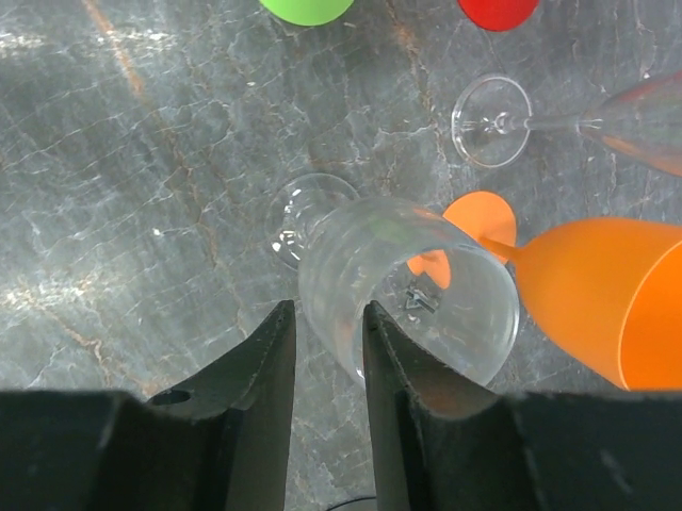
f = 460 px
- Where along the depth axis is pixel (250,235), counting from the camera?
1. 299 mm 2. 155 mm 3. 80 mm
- 1.
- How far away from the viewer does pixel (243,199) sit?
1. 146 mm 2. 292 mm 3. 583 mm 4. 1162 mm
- 2.
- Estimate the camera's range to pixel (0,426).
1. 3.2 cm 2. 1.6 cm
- 1.
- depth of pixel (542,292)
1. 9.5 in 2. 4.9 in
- 1.
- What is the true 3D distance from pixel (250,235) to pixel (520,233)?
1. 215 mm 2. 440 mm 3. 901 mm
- 1.
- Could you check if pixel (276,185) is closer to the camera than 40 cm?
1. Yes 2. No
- 1.
